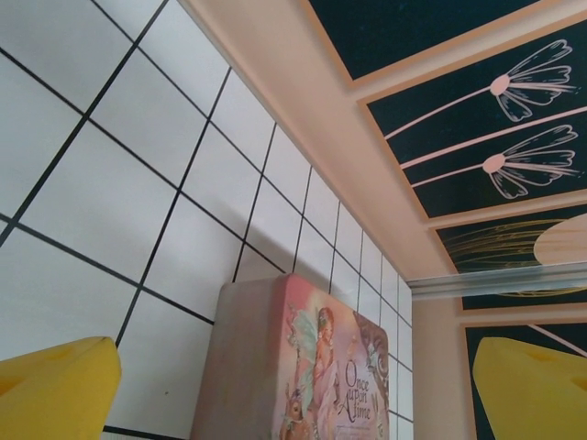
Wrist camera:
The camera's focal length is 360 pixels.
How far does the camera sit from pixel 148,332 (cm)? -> Estimated at 29.3cm.
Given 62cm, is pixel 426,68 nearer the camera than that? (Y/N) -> Y.
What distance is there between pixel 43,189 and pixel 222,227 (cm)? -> Around 17.2cm.
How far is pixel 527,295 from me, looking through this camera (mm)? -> Approximately 808mm.
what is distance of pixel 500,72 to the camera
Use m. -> Looks like 0.449m.
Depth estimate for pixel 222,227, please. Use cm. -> 38.7cm, roughly.
